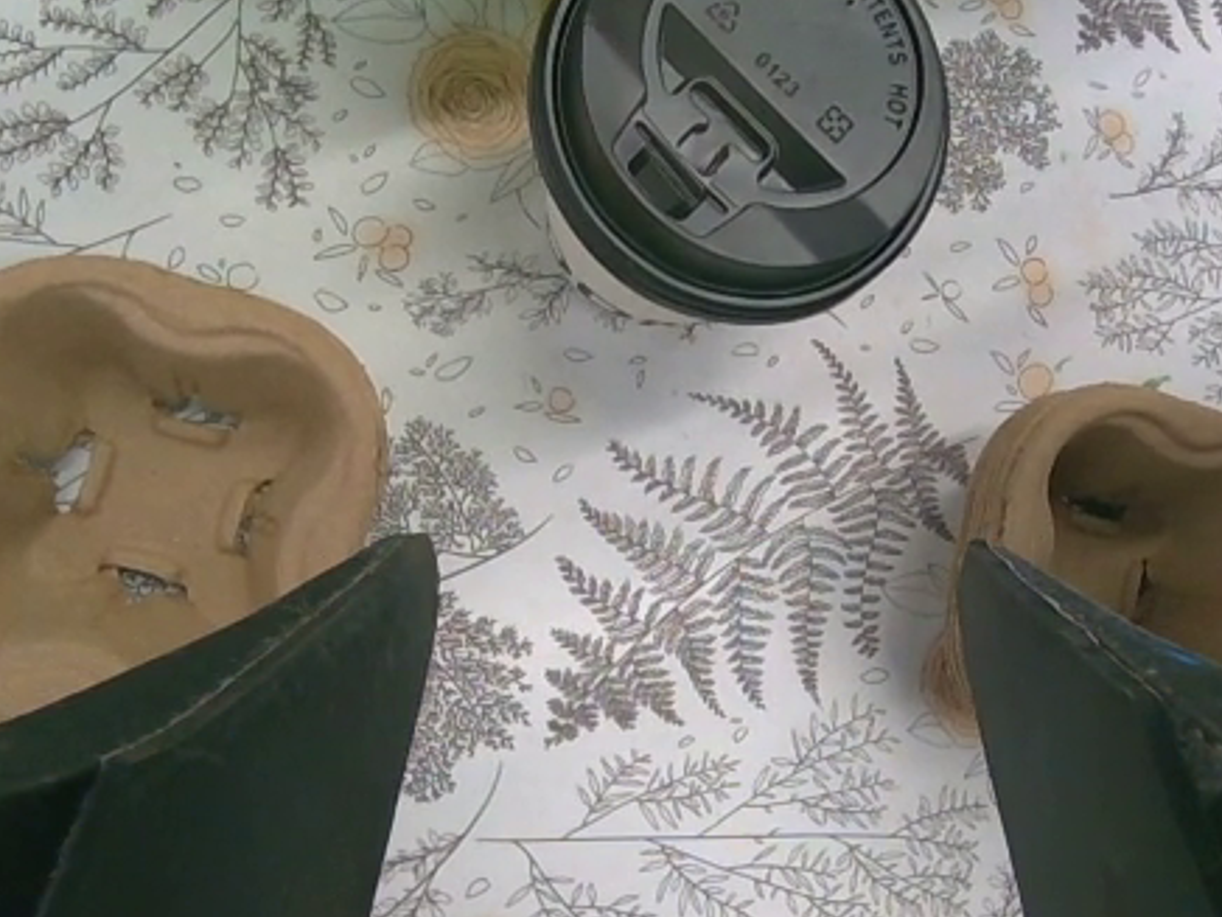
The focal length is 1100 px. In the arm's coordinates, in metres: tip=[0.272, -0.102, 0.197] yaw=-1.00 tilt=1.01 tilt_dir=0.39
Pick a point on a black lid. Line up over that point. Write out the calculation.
Black lid: pixel (738, 99)
Where the gripper would land: (538, 556)
Offset right in the picture ≈ 0.023 m
Offset up in the picture ≈ 0.092 m
Picture right, in the arm's axes = (cos(yaw), sin(yaw)) = (cos(-1.00), sin(-1.00)) = (0.540, -0.841)
Picture up, in the arm's axes = (-sin(yaw), cos(yaw)) = (0.841, 0.540)
Move = offset right × picture right + offset up × picture up = 0.023 × (0.540, -0.841) + 0.092 × (0.841, 0.540) = (0.090, 0.030) m
Goal = tip + move = (0.272, -0.102) + (0.090, 0.030) = (0.362, -0.072) m
Distance to move = √(0.090² + 0.030²) = 0.095 m
Lined up before the move (within 0.02 m)? 0.095 ≥ 0.02, so no
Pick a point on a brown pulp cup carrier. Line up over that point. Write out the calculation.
Brown pulp cup carrier: pixel (228, 424)
Where the gripper would land: (538, 556)
Offset right in the picture ≈ -0.085 m
Offset up in the picture ≈ 0.036 m
Picture right, in the arm's axes = (cos(yaw), sin(yaw)) = (cos(-1.00), sin(-1.00)) = (0.540, -0.841)
Picture up, in the arm's axes = (-sin(yaw), cos(yaw)) = (0.841, 0.540)
Move = offset right × picture right + offset up × picture up = -0.085 × (0.540, -0.841) + 0.036 × (0.841, 0.540) = (-0.016, 0.091) m
Goal = tip + move = (0.272, -0.102) + (-0.016, 0.091) = (0.256, -0.011) m
Distance to move = √((-0.016)² + 0.091²) = 0.092 m
Lined up before the move (within 0.02 m)? 0.092 ≥ 0.02, so no
